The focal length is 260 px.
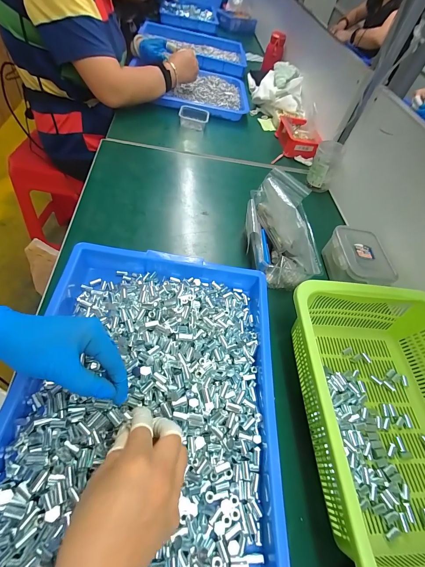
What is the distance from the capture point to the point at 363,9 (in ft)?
5.205

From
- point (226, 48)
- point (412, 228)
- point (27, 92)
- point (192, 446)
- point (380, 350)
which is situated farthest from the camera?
point (226, 48)

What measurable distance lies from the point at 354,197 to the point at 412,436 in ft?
1.662

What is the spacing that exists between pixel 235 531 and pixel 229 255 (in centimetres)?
39.1

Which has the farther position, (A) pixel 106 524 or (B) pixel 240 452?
(B) pixel 240 452

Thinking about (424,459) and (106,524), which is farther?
(424,459)

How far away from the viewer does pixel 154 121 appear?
73.0 cm

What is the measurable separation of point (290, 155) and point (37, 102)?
79.9 cm

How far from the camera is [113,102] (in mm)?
713

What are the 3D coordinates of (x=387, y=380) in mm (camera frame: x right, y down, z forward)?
(265, 147, 399)

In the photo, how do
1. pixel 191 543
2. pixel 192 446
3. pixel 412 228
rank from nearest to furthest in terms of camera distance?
pixel 191 543 < pixel 192 446 < pixel 412 228

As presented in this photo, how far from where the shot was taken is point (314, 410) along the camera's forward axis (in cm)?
34.6

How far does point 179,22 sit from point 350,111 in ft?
3.705

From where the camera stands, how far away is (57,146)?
846 millimetres

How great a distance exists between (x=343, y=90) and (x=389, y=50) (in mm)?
308

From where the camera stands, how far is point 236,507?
0.884 ft

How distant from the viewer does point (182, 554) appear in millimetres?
243

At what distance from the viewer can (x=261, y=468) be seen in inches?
11.62

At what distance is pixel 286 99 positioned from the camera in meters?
0.832

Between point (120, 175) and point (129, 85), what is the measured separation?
32.6cm

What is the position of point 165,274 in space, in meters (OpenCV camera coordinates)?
(-0.075, -0.015, 0.422)

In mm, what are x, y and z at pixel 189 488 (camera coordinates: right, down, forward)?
(-23, 210, 272)

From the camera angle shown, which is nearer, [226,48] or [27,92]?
[27,92]
